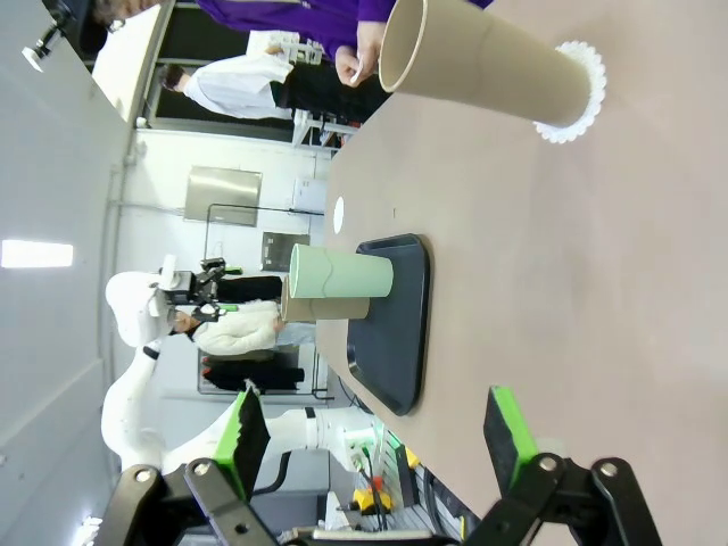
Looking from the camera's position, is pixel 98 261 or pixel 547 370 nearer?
pixel 547 370

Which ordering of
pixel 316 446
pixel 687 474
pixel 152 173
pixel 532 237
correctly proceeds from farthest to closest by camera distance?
pixel 152 173 → pixel 316 446 → pixel 532 237 → pixel 687 474

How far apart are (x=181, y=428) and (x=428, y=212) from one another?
435.4cm

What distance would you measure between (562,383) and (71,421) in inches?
144.41

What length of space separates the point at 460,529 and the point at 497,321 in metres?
0.469

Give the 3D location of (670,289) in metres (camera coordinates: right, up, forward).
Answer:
(0.190, -0.003, 0.214)

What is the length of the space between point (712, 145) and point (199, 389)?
15.036 ft

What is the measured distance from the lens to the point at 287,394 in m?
4.342

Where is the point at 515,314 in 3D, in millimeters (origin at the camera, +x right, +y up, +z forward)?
(136, -29, 370)

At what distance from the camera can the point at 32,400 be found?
2069mm

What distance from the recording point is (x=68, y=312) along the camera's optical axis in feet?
8.979

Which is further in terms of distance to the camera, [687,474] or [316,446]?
[316,446]

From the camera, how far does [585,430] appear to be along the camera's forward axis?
27.2cm

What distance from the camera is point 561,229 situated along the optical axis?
31.7 cm

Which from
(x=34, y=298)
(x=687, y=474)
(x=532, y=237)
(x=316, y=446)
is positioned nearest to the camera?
(x=687, y=474)

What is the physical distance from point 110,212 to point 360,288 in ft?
12.757

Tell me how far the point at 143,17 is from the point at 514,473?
17.502ft

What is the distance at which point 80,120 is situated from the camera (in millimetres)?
2554

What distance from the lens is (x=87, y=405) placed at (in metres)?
3.009

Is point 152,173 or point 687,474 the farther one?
point 152,173

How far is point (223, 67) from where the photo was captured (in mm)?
2100

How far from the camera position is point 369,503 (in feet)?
3.104

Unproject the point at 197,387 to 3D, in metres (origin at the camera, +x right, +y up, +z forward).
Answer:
(-1.860, -1.111, 4.089)
